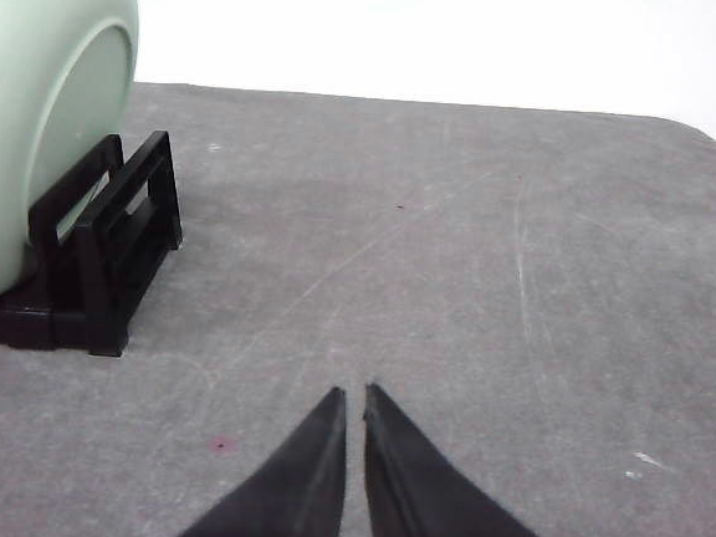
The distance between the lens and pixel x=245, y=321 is 32 cm.
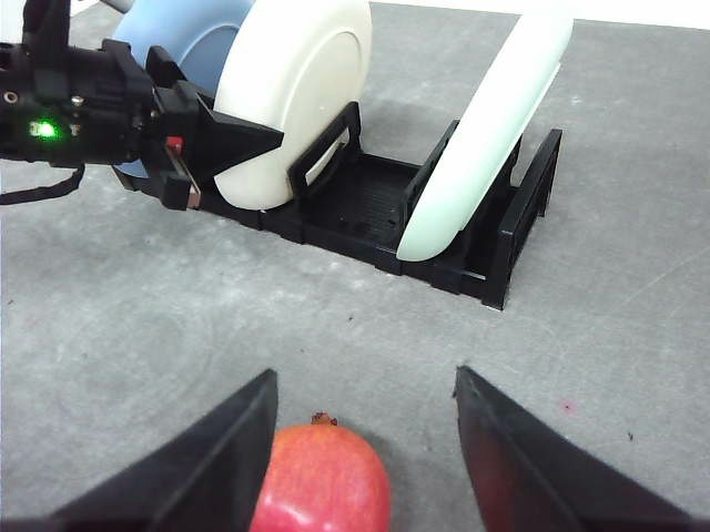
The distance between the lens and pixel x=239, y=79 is 31 cm.
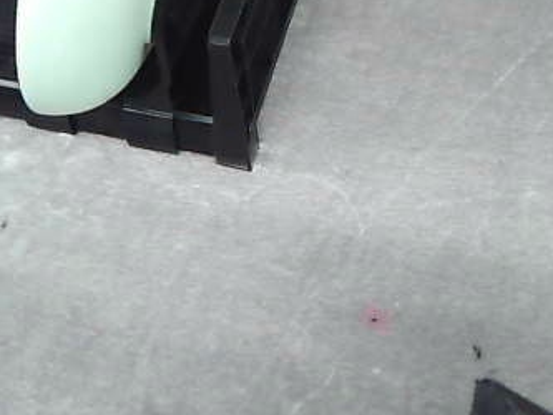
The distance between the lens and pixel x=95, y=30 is 22 cm.
